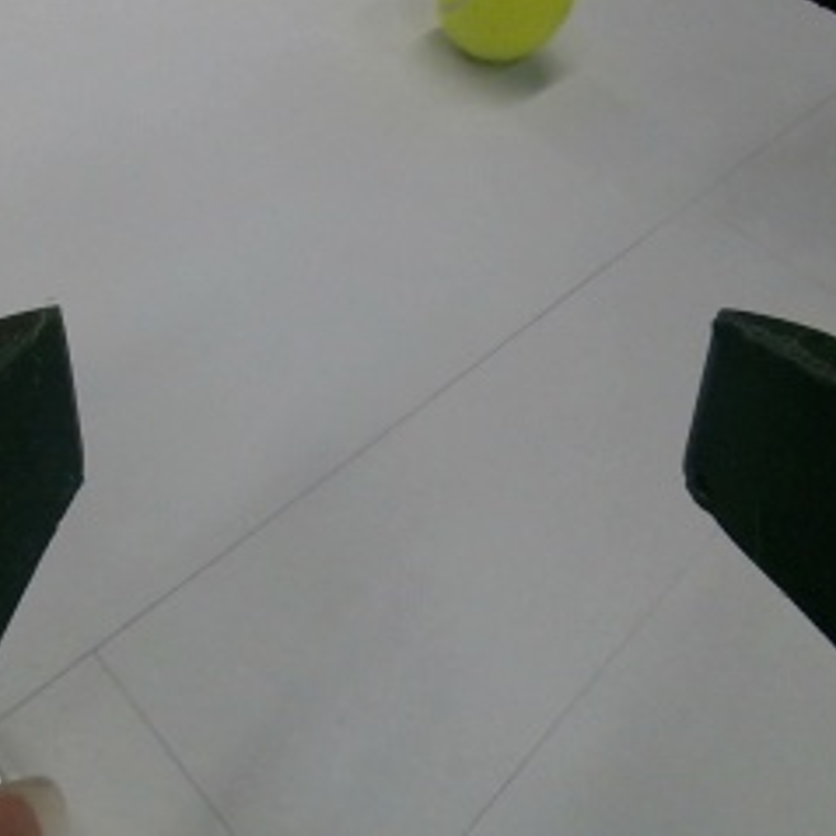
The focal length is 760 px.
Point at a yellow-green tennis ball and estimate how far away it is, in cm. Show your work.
Position in the image: (480, 33)
Edges: (445, 29), (554, 29)
Apparent size = 554 - 445 = 109 px
Actual size: about 5.0 cm
Depth = focal length * actual size / apparent size = 760 * 5.0 / 109 = 34.9 cm
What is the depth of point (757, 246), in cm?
32.4
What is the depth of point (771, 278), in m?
0.312
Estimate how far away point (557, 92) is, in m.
0.373
